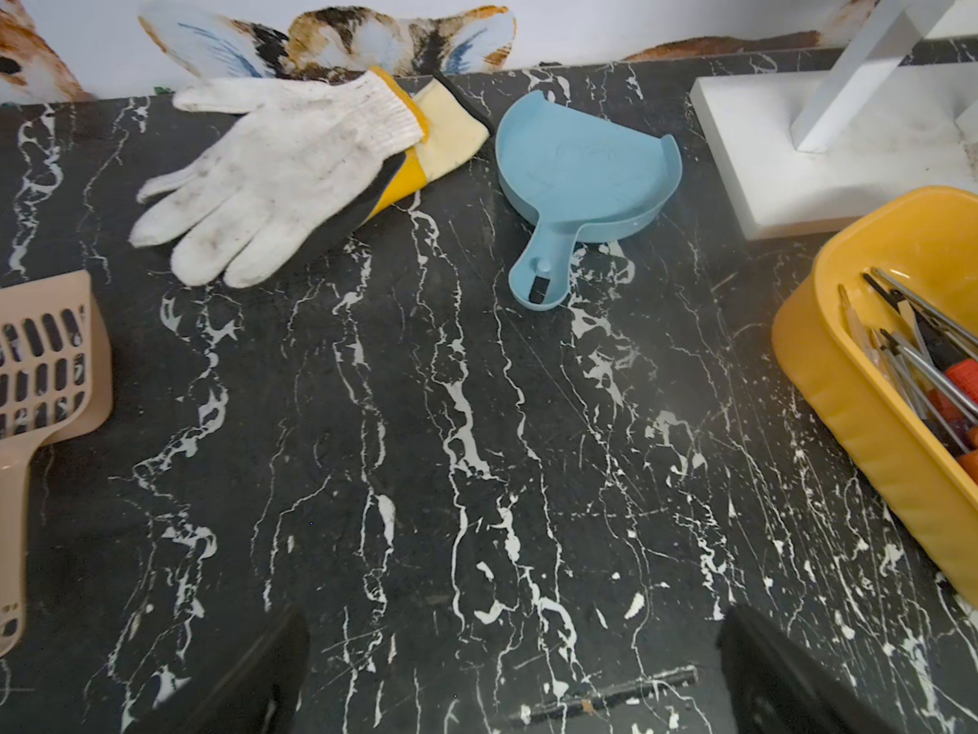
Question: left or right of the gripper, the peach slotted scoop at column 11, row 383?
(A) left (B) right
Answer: A

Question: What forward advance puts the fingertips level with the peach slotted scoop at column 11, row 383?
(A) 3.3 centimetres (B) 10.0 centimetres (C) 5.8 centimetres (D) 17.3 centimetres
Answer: D

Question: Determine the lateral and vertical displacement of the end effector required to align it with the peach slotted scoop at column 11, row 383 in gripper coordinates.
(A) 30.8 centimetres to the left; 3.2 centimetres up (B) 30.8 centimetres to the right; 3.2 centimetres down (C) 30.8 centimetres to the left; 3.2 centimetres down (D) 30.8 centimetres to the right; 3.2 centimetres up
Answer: C

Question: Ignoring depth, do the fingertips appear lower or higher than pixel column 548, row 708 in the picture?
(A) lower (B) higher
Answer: B

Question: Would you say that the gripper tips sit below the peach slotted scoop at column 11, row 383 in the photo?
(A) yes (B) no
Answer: A

